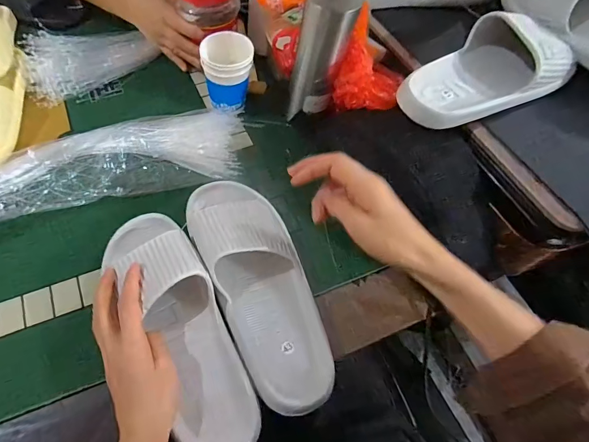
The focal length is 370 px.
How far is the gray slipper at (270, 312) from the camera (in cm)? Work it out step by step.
Edges: (214, 181), (313, 411)
Physical size across the view ≈ 26.7 cm
Size in the image = √((313 - 214)² + (411 - 181)²) = 250 px
Depth = focal length × physical size / size in the image = 370 × 26.7 / 250 = 39.5 cm
